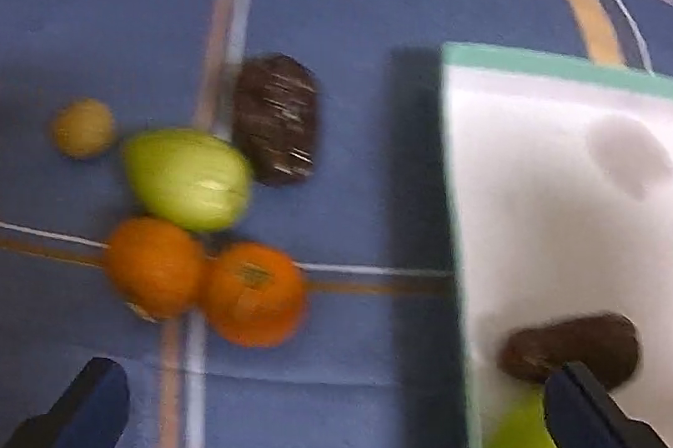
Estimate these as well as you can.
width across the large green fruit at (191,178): 3.4 centimetres
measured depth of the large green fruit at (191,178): 17.2 centimetres
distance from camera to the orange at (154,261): 16.0 centimetres
